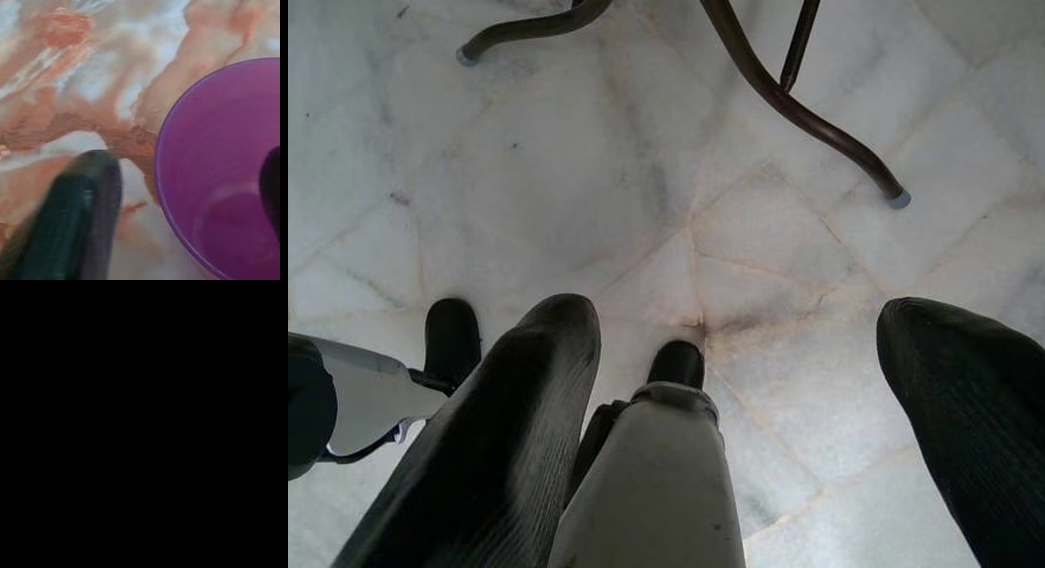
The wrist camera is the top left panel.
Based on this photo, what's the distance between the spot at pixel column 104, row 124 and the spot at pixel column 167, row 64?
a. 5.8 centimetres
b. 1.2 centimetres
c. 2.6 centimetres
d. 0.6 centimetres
a
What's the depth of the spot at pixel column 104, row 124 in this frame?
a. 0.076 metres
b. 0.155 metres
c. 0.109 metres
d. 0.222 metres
d
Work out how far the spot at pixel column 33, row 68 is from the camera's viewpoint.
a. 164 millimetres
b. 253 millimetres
b
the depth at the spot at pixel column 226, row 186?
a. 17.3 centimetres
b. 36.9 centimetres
a
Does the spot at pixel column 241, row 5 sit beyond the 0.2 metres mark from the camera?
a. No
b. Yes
b
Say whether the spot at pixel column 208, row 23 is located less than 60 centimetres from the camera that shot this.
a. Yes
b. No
a
